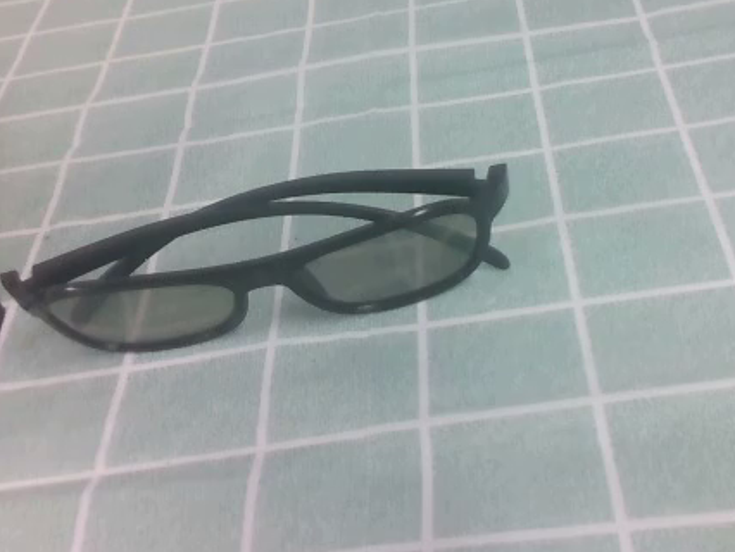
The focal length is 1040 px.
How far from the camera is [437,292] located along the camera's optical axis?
0.334 metres

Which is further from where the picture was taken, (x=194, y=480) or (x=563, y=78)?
(x=563, y=78)

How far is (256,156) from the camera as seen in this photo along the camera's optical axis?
0.414 meters

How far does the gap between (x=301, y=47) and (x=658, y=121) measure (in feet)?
0.563

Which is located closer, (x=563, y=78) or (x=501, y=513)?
(x=501, y=513)

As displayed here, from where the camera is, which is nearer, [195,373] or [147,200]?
[195,373]

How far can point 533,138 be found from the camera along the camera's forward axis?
384 mm

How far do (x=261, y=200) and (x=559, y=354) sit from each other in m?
0.138

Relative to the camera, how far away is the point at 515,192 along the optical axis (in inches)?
14.29

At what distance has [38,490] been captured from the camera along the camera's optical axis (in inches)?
12.29

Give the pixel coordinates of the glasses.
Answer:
(276,263)

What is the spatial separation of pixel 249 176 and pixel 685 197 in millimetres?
164

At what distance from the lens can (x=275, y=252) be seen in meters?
0.368

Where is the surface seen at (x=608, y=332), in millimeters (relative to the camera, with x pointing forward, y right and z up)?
(307, 71, -17)

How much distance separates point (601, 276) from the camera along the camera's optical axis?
324 mm

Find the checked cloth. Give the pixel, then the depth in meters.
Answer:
[665, 69], 0.398 meters

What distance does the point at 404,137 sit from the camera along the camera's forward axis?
0.403m

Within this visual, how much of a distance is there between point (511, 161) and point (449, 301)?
2.85 inches

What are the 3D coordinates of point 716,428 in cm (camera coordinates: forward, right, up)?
(27.4, 9.2, -4.0)
